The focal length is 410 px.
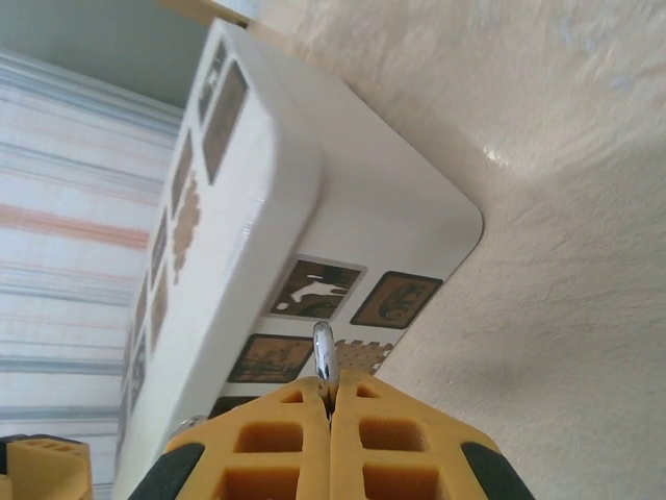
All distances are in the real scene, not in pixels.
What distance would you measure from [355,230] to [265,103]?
46 mm

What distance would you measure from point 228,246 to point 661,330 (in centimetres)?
11.3

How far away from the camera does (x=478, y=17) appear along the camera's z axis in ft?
0.552

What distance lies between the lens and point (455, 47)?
17.7 centimetres

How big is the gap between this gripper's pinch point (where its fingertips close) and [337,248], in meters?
0.046

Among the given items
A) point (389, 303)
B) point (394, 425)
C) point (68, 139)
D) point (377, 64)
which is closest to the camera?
point (394, 425)

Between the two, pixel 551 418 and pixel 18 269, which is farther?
pixel 18 269

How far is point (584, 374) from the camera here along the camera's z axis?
0.109 metres

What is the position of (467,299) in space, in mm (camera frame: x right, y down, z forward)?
(50, 19, 148)

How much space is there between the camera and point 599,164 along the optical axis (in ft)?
0.379

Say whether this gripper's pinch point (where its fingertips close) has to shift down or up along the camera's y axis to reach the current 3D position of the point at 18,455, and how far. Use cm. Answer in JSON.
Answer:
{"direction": "down", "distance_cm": 8.5}

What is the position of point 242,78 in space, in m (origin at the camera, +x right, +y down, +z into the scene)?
(-0.031, -0.059, 0.143)

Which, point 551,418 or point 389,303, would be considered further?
point 389,303

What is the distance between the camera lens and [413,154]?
16.2 cm

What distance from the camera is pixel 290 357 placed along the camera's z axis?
0.507ft

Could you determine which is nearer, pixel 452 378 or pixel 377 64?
pixel 452 378

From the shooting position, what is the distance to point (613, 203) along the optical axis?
11.1 cm

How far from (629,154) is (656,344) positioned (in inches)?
1.96

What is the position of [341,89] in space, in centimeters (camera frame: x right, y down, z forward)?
(0.6, -8.4, 21.6)

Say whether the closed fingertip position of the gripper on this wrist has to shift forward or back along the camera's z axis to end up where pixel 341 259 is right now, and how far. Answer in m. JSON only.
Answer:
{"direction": "forward", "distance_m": 0.036}

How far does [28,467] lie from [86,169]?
2.017 feet

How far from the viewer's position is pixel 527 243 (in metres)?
0.131

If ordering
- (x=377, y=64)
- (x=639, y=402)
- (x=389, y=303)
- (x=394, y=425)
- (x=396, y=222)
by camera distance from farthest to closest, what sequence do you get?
1. (x=377, y=64)
2. (x=389, y=303)
3. (x=396, y=222)
4. (x=639, y=402)
5. (x=394, y=425)

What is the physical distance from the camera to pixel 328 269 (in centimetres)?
13.0

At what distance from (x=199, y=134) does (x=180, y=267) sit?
0.208 feet

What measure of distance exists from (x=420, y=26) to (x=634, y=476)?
0.196 m

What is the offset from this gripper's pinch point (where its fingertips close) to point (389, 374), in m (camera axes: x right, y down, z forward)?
(0.025, 0.021, 0.082)
